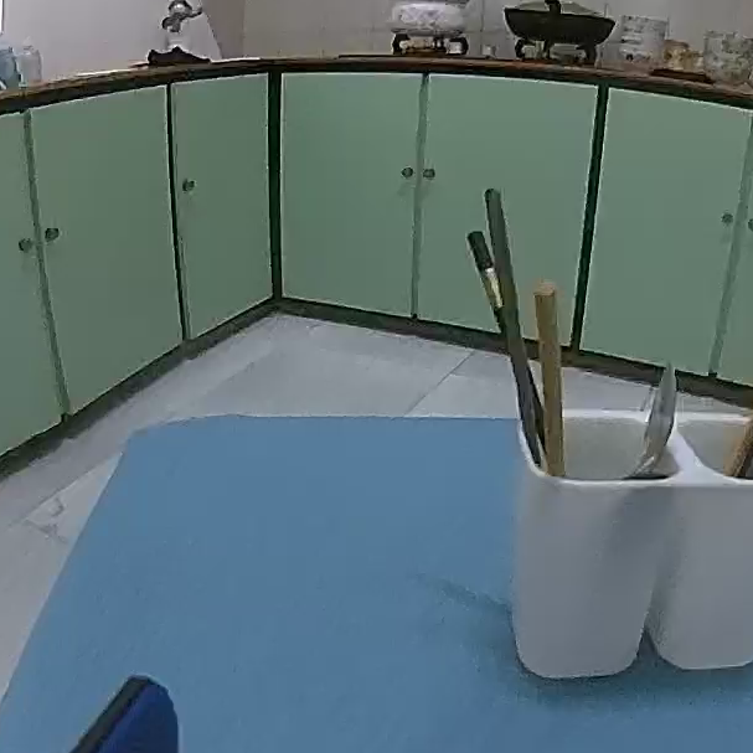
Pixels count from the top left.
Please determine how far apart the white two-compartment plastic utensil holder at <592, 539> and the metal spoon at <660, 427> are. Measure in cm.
Roughly 6.6 centimeters.
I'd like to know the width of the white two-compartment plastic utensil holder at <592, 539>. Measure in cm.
Around 7.3 centimeters across.
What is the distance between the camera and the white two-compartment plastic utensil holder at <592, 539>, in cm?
The depth is 35.0 centimeters.
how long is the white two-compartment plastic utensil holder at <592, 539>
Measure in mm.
around 140 millimeters
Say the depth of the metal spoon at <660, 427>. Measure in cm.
The depth is 36.5 centimeters.
